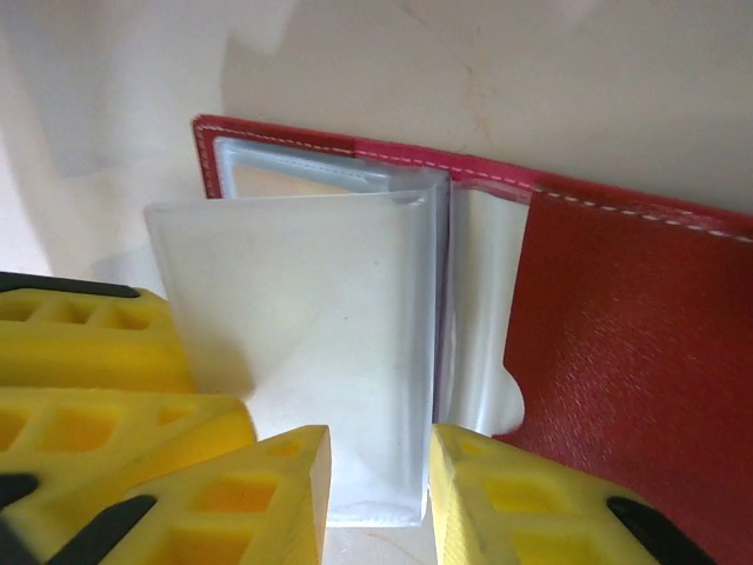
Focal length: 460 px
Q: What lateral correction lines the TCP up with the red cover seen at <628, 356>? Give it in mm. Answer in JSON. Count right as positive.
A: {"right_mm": 42}
